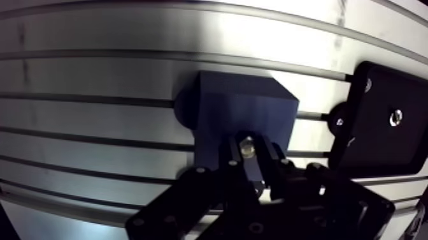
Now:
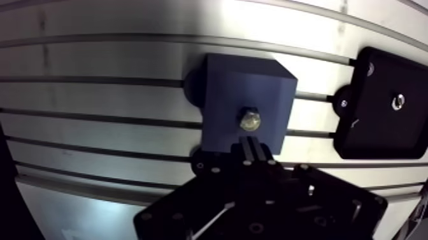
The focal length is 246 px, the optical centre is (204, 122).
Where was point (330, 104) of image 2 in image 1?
[325, 123]
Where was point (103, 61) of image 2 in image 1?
[87, 78]
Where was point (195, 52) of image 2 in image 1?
[186, 69]
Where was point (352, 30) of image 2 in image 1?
[349, 44]
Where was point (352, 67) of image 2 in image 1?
[348, 84]
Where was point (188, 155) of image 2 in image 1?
[175, 177]
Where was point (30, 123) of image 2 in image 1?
[13, 141]
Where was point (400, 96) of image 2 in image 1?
[398, 111]
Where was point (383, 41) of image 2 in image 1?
[381, 55]
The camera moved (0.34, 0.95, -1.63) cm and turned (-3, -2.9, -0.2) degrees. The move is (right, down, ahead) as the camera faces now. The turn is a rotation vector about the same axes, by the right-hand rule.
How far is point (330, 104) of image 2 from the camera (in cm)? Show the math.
In image 1: (325, 123)
Lens distortion: too large to triangulate
Depth by eye ≈ 27.2 cm
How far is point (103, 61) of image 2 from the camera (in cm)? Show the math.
In image 1: (87, 78)
Lens distortion: too large to triangulate
Depth by eye ≈ 25.1 cm
